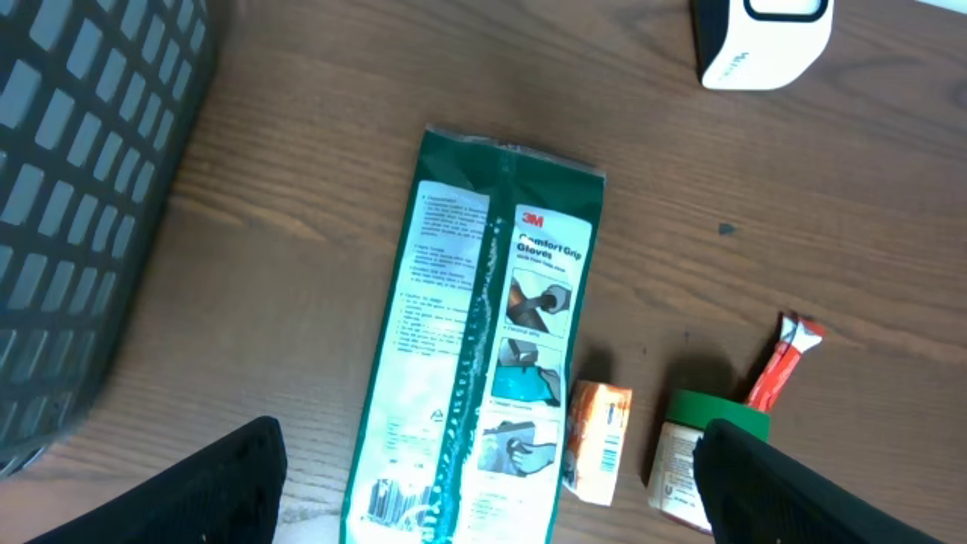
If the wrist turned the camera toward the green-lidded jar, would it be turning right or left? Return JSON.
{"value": "right"}
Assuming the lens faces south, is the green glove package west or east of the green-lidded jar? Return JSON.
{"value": "east"}
